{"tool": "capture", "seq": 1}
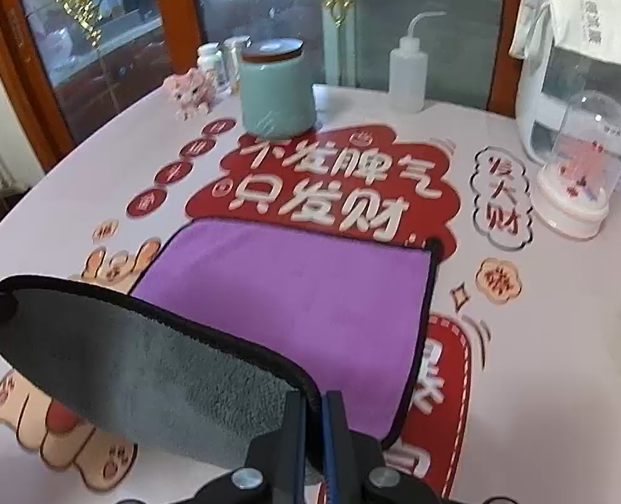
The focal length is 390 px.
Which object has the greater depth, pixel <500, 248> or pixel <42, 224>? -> Pixel <42, 224>, I'd say.
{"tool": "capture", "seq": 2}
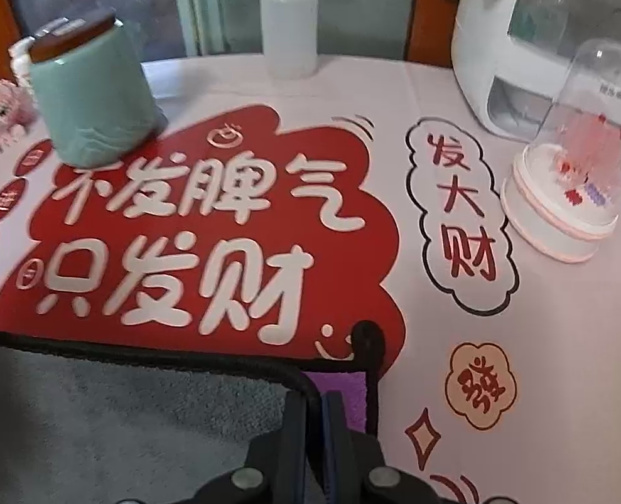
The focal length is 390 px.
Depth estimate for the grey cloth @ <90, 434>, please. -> 146 millimeters, roughly.
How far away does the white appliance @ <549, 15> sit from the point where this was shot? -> Depth: 240 millimeters.
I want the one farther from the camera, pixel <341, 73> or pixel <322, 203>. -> Pixel <341, 73> sits farther back.
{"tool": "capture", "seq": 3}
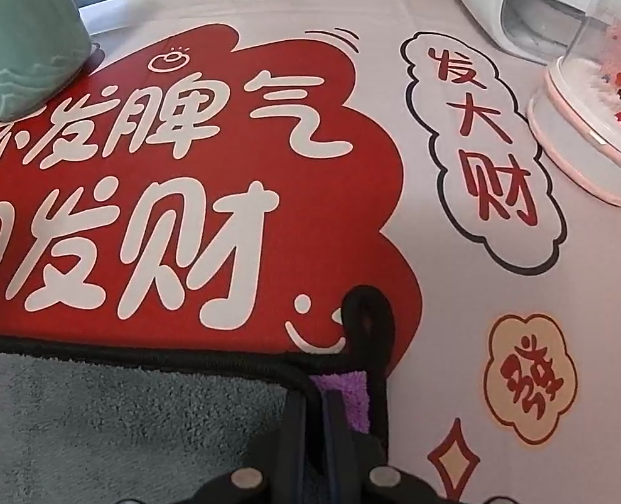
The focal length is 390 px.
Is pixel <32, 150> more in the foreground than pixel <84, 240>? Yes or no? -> no
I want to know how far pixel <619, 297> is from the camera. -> 155 millimeters or so.
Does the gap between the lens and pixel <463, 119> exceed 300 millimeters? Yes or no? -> no
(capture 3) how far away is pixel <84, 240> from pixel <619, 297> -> Around 277 millimeters.
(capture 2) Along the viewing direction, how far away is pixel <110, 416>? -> Close to 145 millimeters.
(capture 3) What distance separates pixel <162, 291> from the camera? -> That's 153 millimeters.
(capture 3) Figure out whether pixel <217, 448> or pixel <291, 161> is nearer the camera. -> It looks like pixel <217, 448> is nearer.
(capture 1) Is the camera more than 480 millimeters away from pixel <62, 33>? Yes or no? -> yes
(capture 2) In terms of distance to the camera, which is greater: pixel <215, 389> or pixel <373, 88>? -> Pixel <373, 88> is further away.
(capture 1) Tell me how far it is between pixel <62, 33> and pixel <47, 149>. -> 470 millimeters
